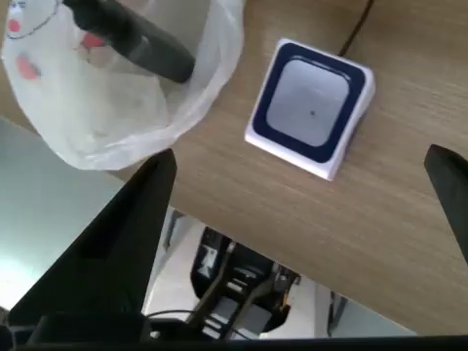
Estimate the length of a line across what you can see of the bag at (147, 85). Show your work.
Real size ≈ 21.9 cm
Edge pixels: (10, 85), (223, 85)
Apparent size = 223 − 10 = 213 px
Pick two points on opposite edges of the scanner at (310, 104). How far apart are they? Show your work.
Real size ≈ 9.9 cm
Edge pixels: (286, 161), (332, 54)
Apparent size = √((332 − 286)² + (161 − 54)²) = 116 px
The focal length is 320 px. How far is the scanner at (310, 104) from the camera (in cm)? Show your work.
Distance = focal length × real size ÷ apparent size = 320 × 9.9 ÷ 116 = 27.3 cm
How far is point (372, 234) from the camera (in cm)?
31.5
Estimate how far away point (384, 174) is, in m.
0.31
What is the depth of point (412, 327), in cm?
30.3
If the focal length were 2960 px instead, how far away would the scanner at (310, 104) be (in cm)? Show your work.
Distance = focal length × real size ÷ apparent size = 2960 × 9.9 ÷ 116 = 252.6 cm
